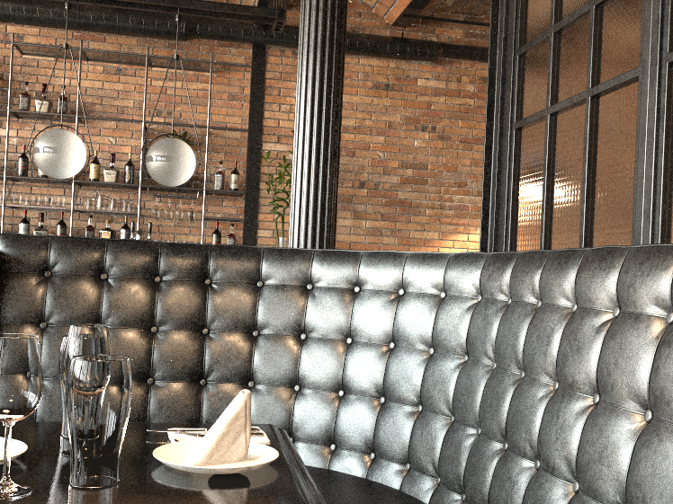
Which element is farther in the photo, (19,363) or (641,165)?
(641,165)

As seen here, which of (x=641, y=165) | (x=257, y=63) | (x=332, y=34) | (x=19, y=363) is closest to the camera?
(x=19, y=363)

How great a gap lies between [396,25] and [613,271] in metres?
6.31

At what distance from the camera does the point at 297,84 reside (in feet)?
11.1

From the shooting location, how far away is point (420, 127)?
7554mm

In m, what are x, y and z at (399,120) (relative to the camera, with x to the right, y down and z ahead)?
(0.60, -1.24, 7.52)

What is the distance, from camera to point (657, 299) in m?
1.40

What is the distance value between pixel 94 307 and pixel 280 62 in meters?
5.04

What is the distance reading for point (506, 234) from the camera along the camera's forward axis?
10.7 feet

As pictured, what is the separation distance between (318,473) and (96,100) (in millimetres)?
5823

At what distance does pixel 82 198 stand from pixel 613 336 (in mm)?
6584

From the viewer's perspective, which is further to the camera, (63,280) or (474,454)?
(63,280)

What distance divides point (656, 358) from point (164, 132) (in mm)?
6680

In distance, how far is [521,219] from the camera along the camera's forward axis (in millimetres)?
3173

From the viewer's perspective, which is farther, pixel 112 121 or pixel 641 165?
pixel 112 121

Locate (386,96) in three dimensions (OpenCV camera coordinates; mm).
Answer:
(469, -1459, 7497)

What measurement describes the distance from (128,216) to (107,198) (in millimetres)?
291

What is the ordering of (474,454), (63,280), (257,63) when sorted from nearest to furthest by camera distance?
(474,454), (63,280), (257,63)

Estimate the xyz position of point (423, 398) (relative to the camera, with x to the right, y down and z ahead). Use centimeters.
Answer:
(26, 43, 235)

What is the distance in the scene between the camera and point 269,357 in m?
2.71

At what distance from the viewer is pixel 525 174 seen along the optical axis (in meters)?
3.15

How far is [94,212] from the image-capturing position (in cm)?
741

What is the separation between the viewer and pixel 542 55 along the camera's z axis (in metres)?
3.07
